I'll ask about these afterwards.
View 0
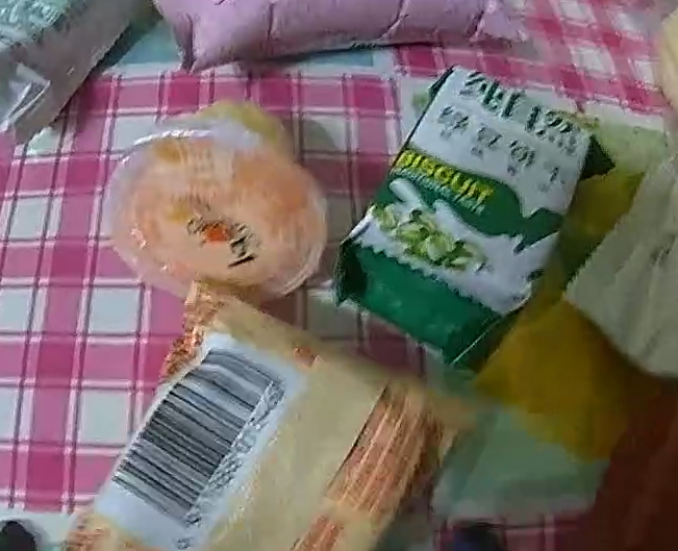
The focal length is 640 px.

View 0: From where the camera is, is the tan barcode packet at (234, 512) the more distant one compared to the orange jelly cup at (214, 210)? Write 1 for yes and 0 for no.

0

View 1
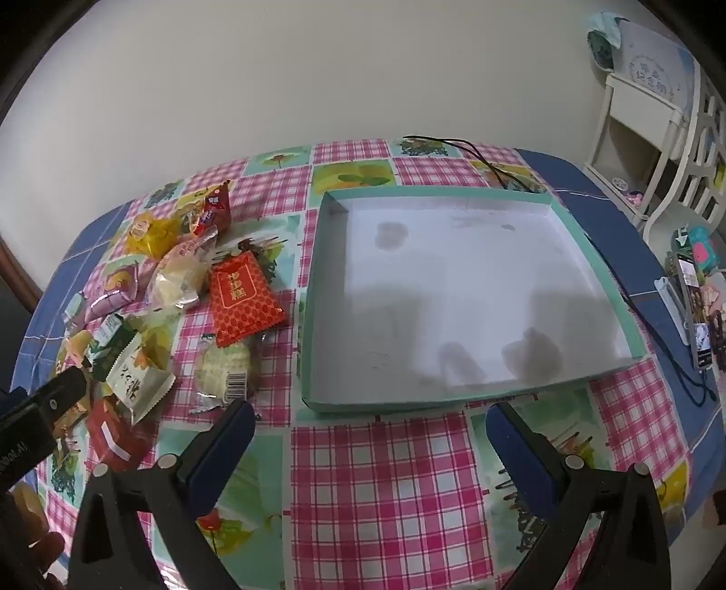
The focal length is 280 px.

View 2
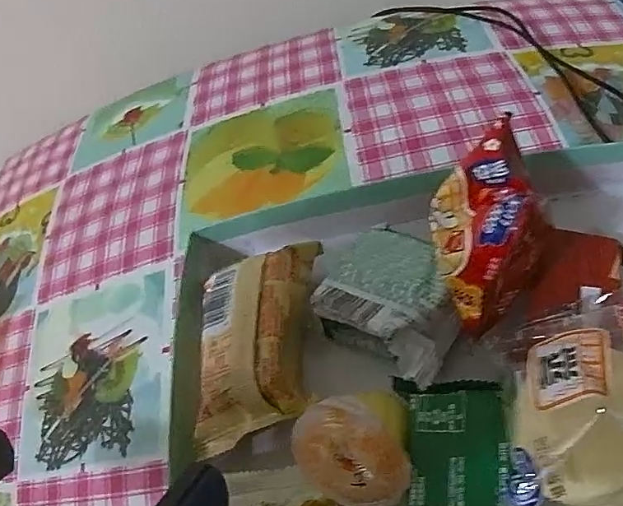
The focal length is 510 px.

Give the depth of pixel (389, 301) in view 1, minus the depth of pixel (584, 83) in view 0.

0.034 m

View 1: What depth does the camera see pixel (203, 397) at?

0.195 m

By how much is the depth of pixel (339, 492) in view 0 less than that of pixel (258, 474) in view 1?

0.055 m

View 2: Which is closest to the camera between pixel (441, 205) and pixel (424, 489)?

Pixel (424, 489)

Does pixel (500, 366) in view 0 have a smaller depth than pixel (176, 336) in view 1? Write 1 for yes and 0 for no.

1

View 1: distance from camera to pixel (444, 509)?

0.143 m

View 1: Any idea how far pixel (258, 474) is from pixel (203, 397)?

0.081 m

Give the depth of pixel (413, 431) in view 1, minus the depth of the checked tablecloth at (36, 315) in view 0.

0.034 m

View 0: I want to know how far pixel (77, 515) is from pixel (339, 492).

0.063 m

